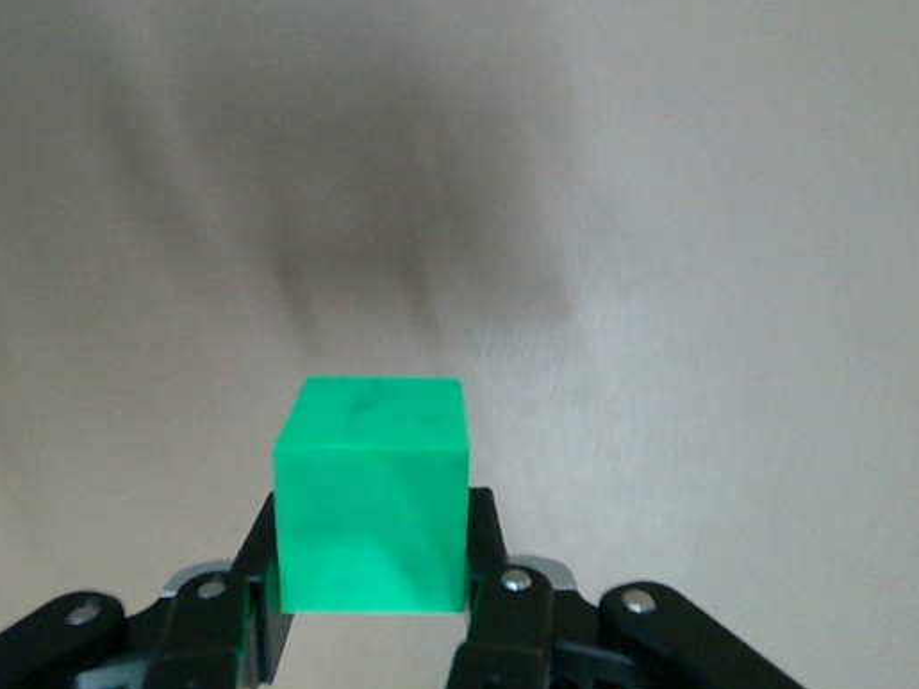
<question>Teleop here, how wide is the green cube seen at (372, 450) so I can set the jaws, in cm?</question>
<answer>about 3.4 cm</answer>
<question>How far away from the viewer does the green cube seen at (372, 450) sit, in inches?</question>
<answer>about 4.8 in</answer>
